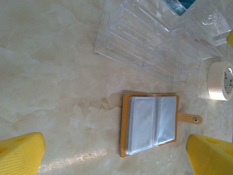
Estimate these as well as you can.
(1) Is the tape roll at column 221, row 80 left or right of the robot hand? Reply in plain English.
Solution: Right, that's it.
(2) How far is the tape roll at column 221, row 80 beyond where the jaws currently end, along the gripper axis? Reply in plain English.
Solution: Estimated 29.5 cm.
